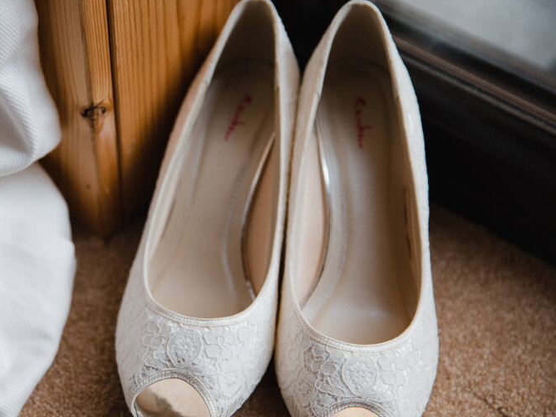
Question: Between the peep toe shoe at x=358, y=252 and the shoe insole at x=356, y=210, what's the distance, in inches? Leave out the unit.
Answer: 1.0

